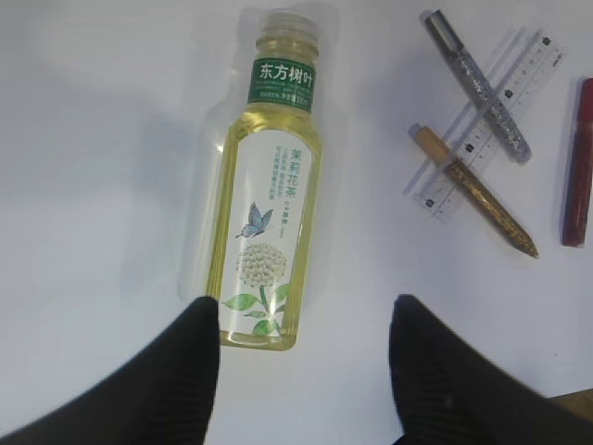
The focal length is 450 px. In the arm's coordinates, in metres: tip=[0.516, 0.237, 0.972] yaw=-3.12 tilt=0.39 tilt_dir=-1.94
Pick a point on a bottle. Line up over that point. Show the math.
Bottle: at (270, 199)
Where the gripper would land: (263, 259)
Offset right in the image ≈ 0.003 m
Offset up in the image ≈ 0.035 m
Image right, in the arm's axes = (cos(yaw), sin(yaw)) = (cos(-3.12), sin(-3.12)) = (-1.000, -0.022)
Image up, in the arm's axes = (-sin(yaw), cos(yaw)) = (0.022, -1.000)
Move = offset right × image right + offset up × image up = 0.003 × (-1.000, -0.022) + 0.035 × (0.022, -1.000) = (-0.002, -0.035) m
Goal = tip + move = (0.516, 0.237) + (-0.002, -0.035) = (0.514, 0.202) m
Length of the move = √((-0.002)² + (-0.035)²) = 0.035 m
Lined up before moving (within 0.02 m)? 0.035 ≥ 0.02, so no
